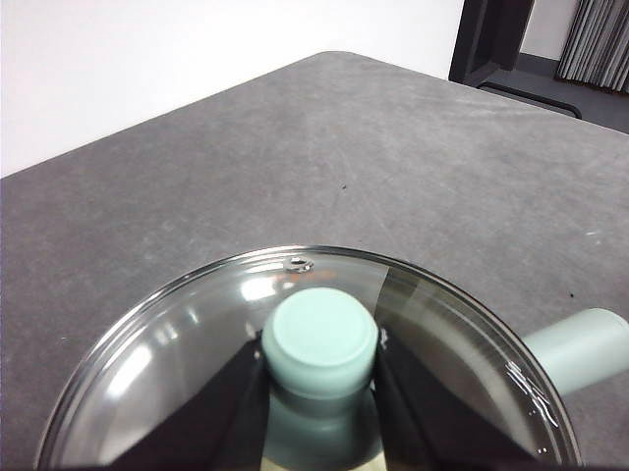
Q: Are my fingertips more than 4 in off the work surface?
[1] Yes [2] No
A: [1] Yes
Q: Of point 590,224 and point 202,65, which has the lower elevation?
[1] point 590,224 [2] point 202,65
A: [1] point 590,224
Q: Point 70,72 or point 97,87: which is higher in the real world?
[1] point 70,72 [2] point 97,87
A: [1] point 70,72
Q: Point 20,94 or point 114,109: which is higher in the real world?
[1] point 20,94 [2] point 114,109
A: [1] point 20,94
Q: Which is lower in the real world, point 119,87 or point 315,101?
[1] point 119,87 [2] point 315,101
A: [2] point 315,101
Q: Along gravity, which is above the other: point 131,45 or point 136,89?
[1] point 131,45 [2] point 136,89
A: [1] point 131,45
